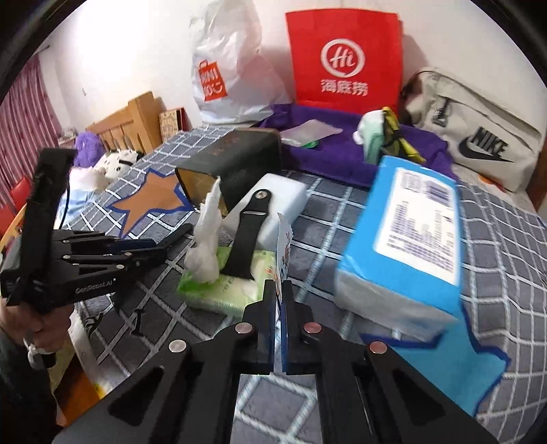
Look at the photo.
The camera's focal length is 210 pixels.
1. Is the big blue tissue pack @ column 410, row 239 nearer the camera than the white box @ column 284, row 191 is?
Yes.
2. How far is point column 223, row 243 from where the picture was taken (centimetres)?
The depth is 20.7 centimetres.
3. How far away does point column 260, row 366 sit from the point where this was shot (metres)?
It's 0.065 metres away.
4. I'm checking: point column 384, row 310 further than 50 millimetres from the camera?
Yes.
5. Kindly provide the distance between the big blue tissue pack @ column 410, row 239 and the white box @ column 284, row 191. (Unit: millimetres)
About 127 millimetres apart.
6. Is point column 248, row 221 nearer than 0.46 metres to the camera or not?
Yes.
